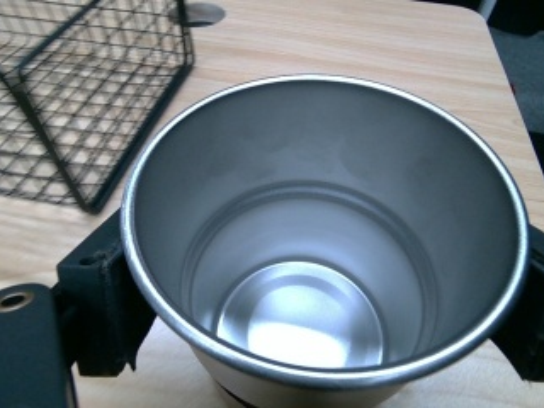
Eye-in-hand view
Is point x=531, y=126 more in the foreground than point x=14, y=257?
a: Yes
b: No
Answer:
b
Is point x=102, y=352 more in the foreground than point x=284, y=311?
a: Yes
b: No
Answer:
a
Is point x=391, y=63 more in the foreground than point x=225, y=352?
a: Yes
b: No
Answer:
b
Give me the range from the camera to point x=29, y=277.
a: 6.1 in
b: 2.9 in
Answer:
a
